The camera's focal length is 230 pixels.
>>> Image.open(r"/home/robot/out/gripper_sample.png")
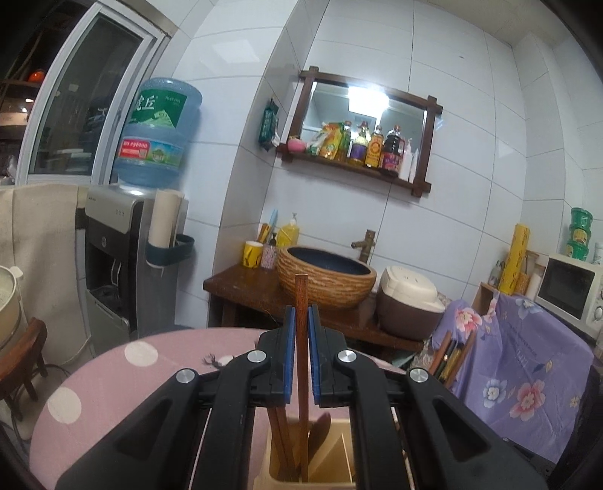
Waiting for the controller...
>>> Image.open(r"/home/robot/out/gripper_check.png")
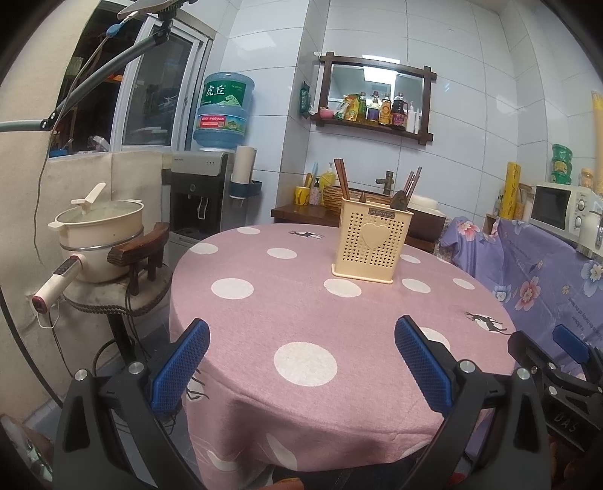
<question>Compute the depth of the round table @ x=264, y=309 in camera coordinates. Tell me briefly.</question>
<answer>That's 0.323 metres.</answer>
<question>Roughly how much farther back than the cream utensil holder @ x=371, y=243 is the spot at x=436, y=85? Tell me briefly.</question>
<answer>Estimated 0.577 metres.</answer>
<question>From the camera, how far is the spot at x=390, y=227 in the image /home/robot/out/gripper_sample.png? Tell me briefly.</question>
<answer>It's roughly 1.069 metres from the lens.</answer>
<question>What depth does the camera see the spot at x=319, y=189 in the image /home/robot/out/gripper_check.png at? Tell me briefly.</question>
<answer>The camera is 1.333 metres from the spot at x=319, y=189 in the image /home/robot/out/gripper_check.png.</answer>
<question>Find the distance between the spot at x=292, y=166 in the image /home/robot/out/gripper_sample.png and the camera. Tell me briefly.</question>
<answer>Its depth is about 1.103 metres.</answer>
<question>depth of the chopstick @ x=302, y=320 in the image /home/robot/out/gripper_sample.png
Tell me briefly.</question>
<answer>0.114 metres from the camera.</answer>
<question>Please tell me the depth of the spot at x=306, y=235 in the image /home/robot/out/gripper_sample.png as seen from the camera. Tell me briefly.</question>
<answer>Roughly 1.140 metres.</answer>
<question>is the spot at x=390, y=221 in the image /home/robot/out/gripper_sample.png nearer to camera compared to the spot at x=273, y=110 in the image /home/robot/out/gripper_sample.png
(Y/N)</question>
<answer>N</answer>
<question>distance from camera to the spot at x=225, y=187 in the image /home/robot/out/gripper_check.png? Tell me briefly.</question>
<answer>0.949 metres from the camera.</answer>
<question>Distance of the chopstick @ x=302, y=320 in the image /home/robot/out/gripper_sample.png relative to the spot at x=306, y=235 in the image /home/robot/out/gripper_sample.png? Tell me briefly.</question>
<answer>It's about 1.033 metres.</answer>
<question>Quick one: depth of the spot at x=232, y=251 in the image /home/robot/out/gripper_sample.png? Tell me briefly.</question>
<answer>The depth is 0.943 metres.</answer>
